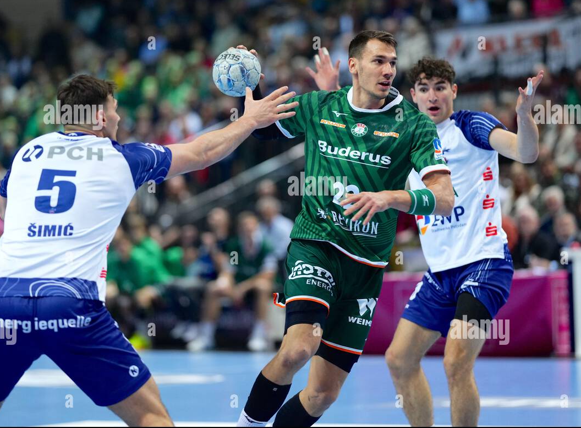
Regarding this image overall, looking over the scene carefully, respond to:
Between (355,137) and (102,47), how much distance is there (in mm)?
20494

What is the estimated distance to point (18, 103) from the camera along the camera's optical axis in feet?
78.6

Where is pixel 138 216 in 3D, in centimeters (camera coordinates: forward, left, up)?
(1792, 272, -4)

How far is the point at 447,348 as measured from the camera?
21.6 ft

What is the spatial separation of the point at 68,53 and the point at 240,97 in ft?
66.2

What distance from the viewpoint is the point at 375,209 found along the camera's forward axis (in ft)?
18.2

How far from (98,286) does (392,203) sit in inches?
66.9

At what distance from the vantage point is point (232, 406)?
943 centimetres

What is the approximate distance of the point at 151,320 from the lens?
55.1 feet

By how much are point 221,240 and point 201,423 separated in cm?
833

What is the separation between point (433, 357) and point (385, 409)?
499 centimetres

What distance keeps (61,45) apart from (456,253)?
20.7 meters

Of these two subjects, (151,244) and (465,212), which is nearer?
(465,212)

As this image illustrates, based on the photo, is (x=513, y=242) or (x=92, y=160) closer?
(x=92, y=160)

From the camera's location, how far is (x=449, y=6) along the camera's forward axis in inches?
741

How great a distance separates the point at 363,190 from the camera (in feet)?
20.7

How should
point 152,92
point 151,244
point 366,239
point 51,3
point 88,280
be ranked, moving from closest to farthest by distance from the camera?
1. point 88,280
2. point 366,239
3. point 151,244
4. point 152,92
5. point 51,3

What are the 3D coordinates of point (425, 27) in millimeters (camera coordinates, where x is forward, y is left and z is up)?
(17422, -2361, 3274)

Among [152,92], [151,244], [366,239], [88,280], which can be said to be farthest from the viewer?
[152,92]

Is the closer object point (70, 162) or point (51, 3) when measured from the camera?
point (70, 162)

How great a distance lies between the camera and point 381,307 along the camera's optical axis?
1399cm

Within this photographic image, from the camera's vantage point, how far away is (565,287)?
42.7 feet

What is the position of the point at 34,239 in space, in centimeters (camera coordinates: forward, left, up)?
(509, 130, -13)
